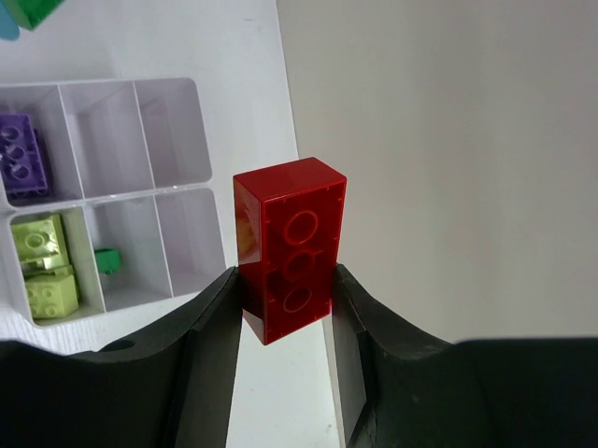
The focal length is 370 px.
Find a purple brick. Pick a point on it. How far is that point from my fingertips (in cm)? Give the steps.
Where the fingertips would meet: at (287, 274), depth ≈ 14.9 cm
Purple brick: at (21, 158), depth ≈ 30.4 cm
Ahead = object depth − fingertip depth = 30.4 − 14.9 = 15.5 cm
Right of the fingertips ≈ -22.7 cm
Down from the fingertips ≈ -7.6 cm
Total distance = √(ahead² + right² + down²) = √(15.5² + (-22.7)² + (-7.6)²) = 28.5 cm
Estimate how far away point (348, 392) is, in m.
0.090
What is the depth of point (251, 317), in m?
0.141
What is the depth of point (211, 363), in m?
0.090
